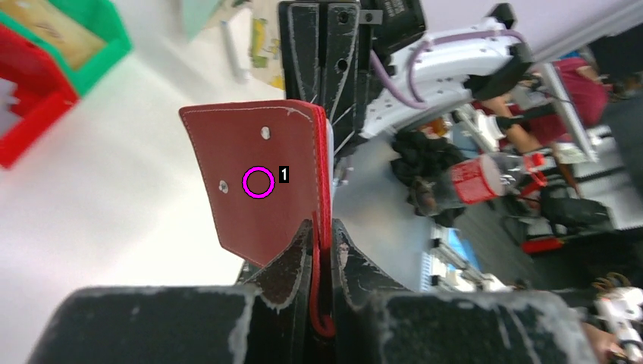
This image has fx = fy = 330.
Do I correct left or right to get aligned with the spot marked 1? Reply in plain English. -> Relative to the end effector, the spot marked 1 falls on the left.
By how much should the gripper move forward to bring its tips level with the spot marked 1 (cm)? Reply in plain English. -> The axial distance from the jaws to the spot marked 1 is 3.4 cm.
